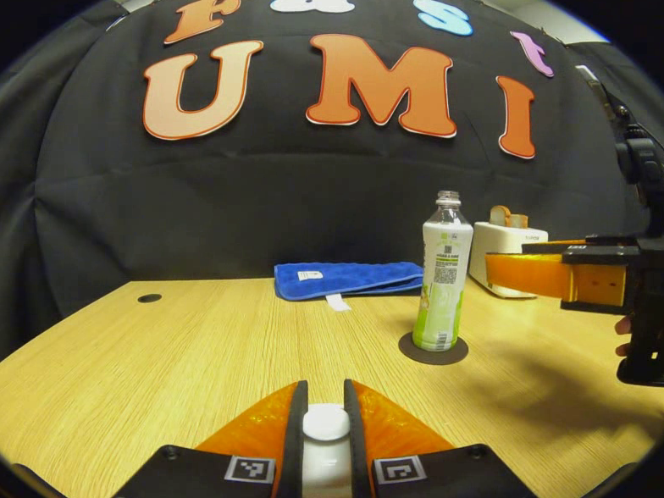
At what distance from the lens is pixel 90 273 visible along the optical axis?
1.662ft

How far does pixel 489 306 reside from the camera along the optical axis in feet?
1.527

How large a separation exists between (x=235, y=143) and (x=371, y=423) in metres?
0.640

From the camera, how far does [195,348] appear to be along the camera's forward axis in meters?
0.316

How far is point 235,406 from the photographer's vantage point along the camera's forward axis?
0.677 feet

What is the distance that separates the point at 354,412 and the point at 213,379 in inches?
8.67

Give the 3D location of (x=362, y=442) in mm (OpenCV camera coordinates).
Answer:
(13, 83, 78)

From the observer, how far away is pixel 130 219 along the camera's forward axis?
537mm

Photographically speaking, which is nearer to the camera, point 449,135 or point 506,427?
point 506,427

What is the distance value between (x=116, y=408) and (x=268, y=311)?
1.086ft

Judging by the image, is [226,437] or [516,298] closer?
[226,437]

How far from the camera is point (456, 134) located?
0.581 m

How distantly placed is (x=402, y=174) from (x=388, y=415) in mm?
608

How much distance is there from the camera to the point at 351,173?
609mm

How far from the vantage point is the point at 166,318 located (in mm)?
408

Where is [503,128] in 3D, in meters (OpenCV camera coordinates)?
(0.480, -0.399, 0.581)

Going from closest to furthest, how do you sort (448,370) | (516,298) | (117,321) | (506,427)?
(506,427) < (448,370) < (117,321) < (516,298)

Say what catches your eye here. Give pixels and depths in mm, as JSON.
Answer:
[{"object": "teacup lid", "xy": [325, 423], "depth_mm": 93}]
